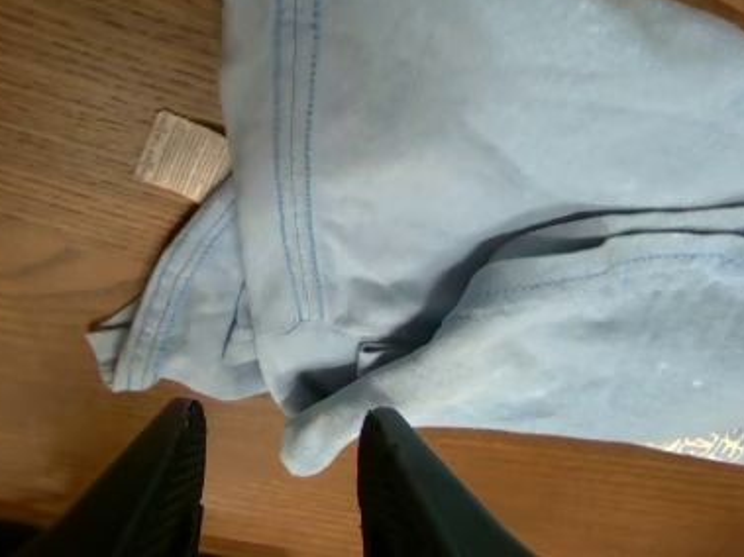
Alignment check: must the tan label at pixel (181,165) move left or right in the picture to be in line with the fixed gripper?
=> right
Left or right: which lateral move takes the gripper away from the blue cloth at pixel (552,232)?
=> left
Is 0.2 m forward too far, in the sense that the gripper's fingertips would go past the tan label at pixel (181,165)?
=> Yes.
Does the gripper undershoot the blue cloth at pixel (552,232) with its fingertips when it advances 0.2 m in its pointing direction?
=> No.
